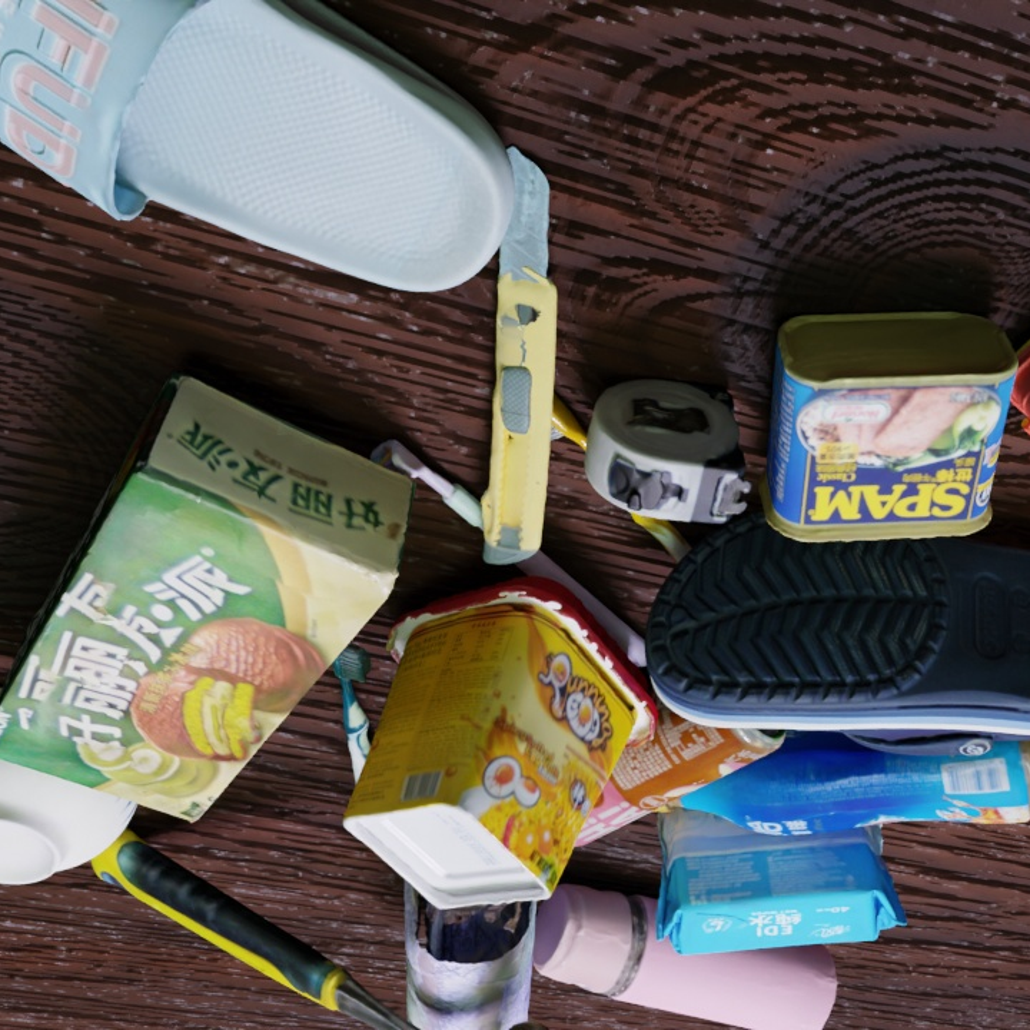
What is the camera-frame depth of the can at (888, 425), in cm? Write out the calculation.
Edge pixels: (769, 427), (1003, 425)
Physical size parallel to the image plane ~ 10.1 cm
Size in pixels = sqrt((1003 - 769)**2 + (427 - 425)**2) = 234 px
Focal length ~ 1310 px
Distance from the camera = focal length * physical size / size in pixels = 1310 * 10.1 / 234 = 56.5 cm
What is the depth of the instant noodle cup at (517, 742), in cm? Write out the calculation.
Edge pixels: (500, 582), (498, 903)
Physical size parallel to the image plane ~ 15.2 cm
Size in pixels = sqrt((500 - 498)**2 + (903 - 582)**2) = 321 px
Distance from the camera = focal length * physical size / size in pixels = 1310 * 15.2 / 321 = 62.0 cm
